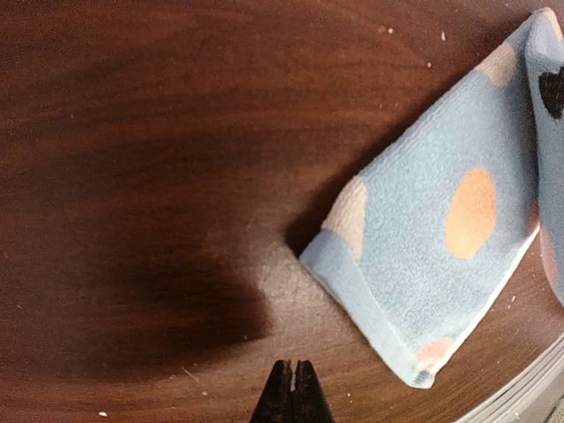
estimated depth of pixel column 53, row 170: 74 millimetres
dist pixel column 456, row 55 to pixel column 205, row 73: 119 millimetres
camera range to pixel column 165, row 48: 78 millimetres
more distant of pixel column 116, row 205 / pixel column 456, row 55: Pixel column 456, row 55
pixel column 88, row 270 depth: 84 millimetres
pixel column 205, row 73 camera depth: 85 millimetres
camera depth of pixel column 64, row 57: 67 millimetres
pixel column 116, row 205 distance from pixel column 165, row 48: 53 millimetres
